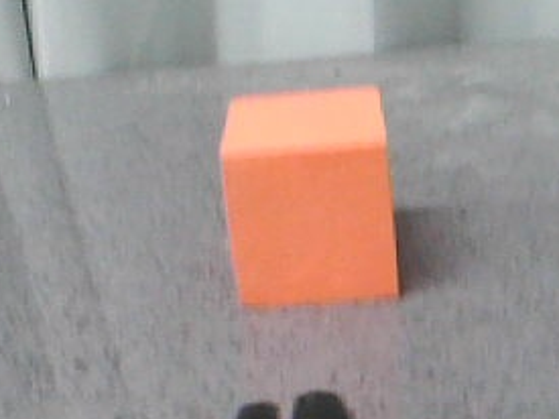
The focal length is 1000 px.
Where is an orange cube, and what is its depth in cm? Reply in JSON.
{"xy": [303, 153], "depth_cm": 34.6}
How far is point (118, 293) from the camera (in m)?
0.39
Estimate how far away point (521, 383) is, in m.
0.32
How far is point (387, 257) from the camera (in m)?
0.36
